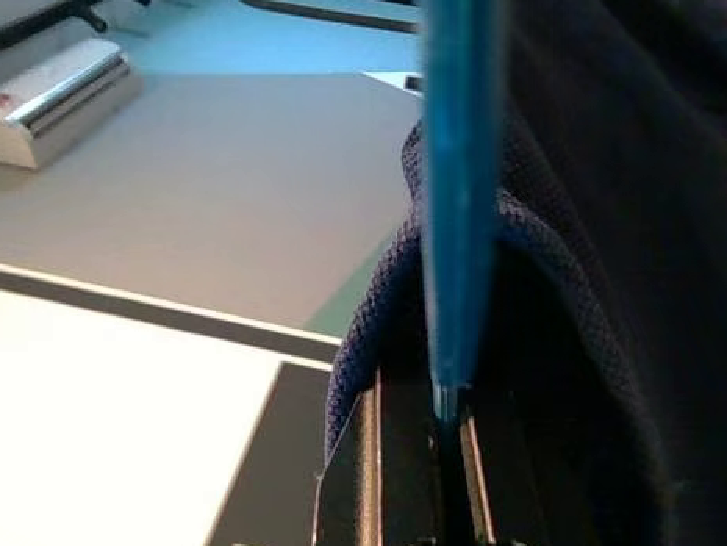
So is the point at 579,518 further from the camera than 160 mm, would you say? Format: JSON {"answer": false}
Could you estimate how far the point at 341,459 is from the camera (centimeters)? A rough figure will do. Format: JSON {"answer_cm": 7}
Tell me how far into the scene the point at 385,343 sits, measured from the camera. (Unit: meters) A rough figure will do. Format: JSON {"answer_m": 0.08}
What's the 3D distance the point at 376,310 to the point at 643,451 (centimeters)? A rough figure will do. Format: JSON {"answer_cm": 4}
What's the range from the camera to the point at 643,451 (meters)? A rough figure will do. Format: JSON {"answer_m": 0.08}
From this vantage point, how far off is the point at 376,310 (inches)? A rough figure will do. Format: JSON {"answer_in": 3}
